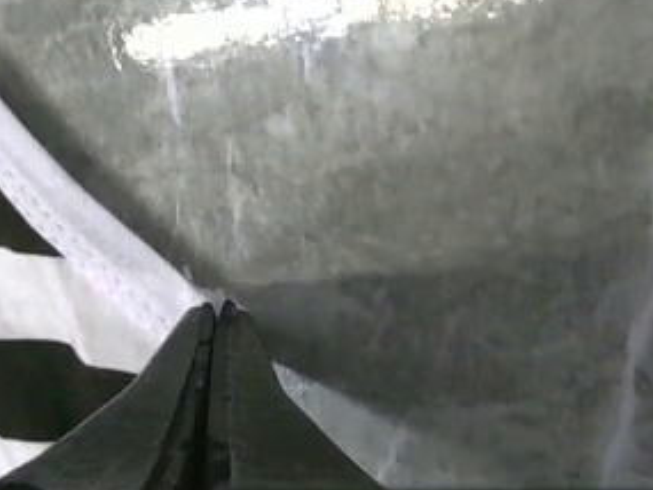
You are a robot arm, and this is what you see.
For this image, determine the depth of the grey marbled tabletop at (530, 179). In cm, please. If it isn't there, say 'can't see it'.
Answer:
Seen from the camera, the grey marbled tabletop at (530, 179) lies at a depth of 12.6 centimeters.
